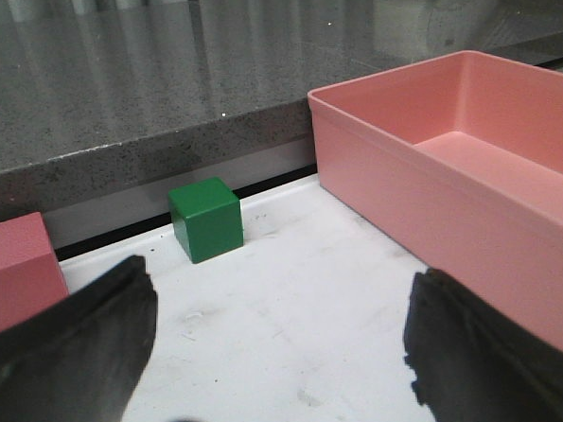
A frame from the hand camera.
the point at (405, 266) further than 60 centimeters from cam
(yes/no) no
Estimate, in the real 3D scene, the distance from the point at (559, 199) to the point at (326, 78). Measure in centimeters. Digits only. 26
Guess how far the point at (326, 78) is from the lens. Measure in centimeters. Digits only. 50
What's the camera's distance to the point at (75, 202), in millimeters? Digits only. 389
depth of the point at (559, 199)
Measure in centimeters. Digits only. 45
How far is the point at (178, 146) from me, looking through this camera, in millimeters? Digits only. 410
